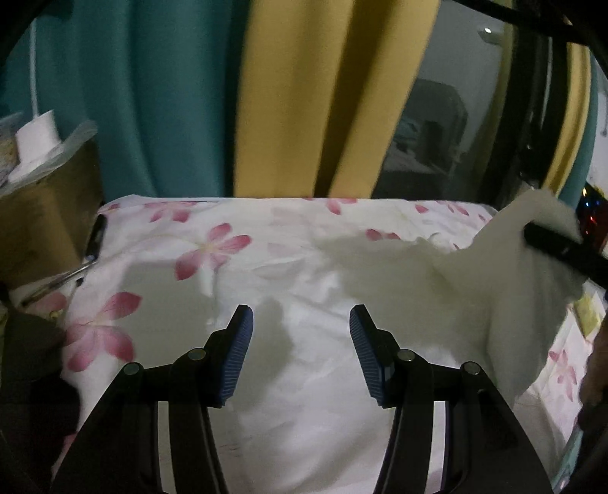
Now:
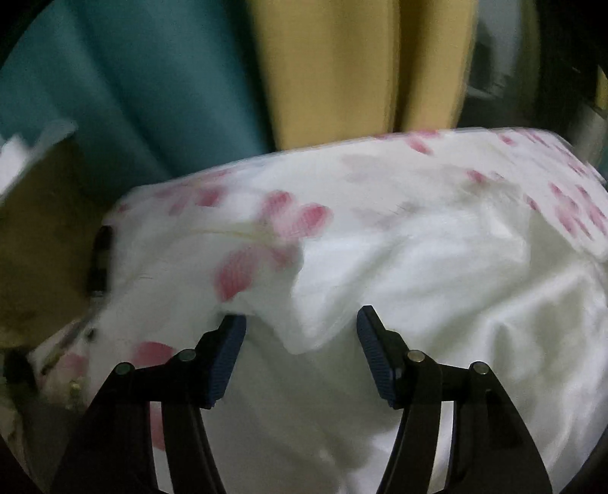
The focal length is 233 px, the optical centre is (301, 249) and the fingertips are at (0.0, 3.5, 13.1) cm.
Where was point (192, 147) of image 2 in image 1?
[174, 173]
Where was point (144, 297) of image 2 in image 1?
[123, 268]
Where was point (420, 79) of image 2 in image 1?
[348, 158]
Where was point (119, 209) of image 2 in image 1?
[114, 205]
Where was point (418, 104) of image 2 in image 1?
[344, 175]
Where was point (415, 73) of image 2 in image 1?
[342, 154]
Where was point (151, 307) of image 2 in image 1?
[127, 275]
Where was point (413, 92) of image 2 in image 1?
[341, 166]
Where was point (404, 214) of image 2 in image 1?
[304, 252]
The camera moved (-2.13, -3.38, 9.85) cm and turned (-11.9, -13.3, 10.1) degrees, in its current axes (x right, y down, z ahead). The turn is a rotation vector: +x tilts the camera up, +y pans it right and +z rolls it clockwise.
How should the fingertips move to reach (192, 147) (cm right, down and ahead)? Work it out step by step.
Match in image 1: (174, 173)
Lens distortion: too large to triangulate
Depth by eye: about 20.7 cm
Right of the camera: about -11.4 cm
Down from the camera: about -10.6 cm
Offset = (right, down, depth) - fingertips = (-11.4, -10.6, 20.7) - (0.0, 3.5, 13.1) = (-11.4, -14.1, 7.6) cm
Between the fingers? no
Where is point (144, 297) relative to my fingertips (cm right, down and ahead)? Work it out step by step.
Match in image 1: (123, 268)
Lens distortion: too large to triangulate
Depth by eye: about 15.4 cm
Right of the camera: about -12.6 cm
Down from the camera: about 3.9 cm
Offset = (right, down, depth) - fingertips = (-12.6, 3.9, 15.4) - (0.0, 3.5, 13.1) = (-12.6, 0.4, 2.3) cm
Between the fingers? no
